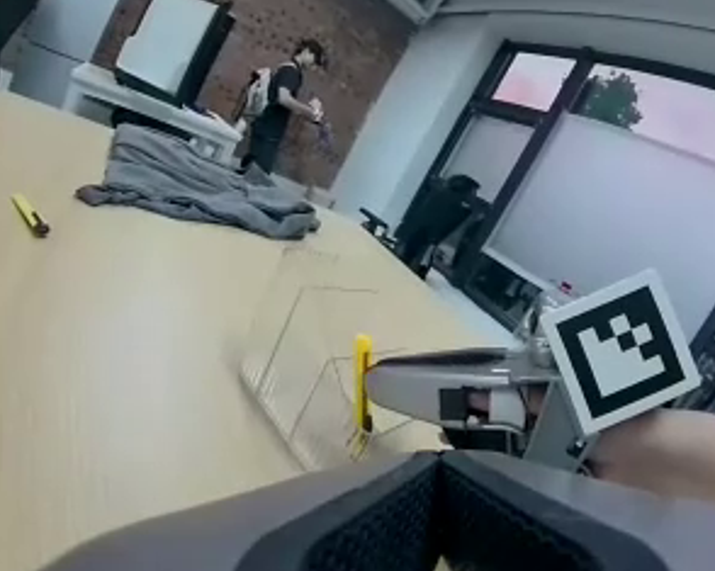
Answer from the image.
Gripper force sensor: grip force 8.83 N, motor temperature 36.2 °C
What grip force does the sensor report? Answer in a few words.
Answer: 8.83 N
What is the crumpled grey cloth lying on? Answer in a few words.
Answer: the light wooden table
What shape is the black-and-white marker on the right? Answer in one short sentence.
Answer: The marker is square.
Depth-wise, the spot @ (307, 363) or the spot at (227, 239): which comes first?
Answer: the spot @ (307, 363)
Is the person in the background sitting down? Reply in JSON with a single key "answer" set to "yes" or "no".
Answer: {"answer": "no"}
